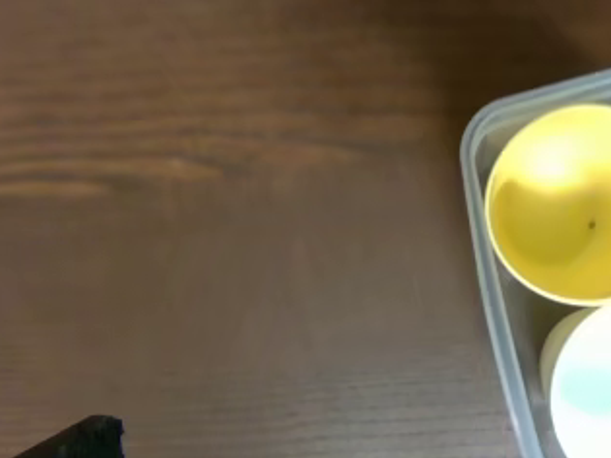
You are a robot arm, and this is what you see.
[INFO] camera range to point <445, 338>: 31.5 cm
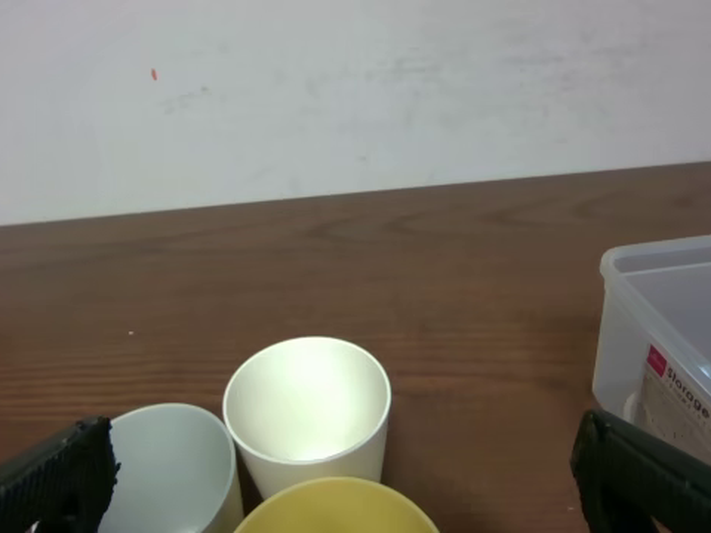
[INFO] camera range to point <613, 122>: 57.2 cm
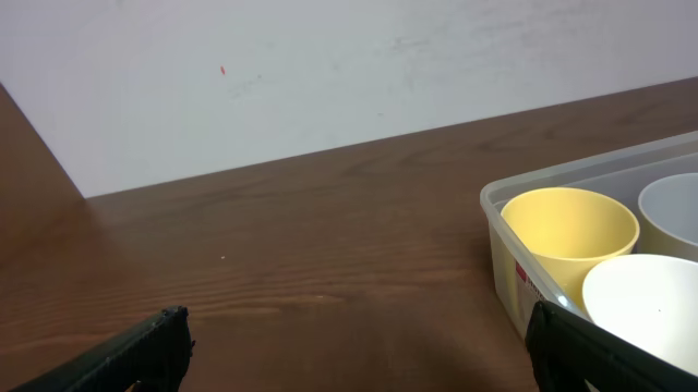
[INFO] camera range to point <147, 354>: 7.6 cm
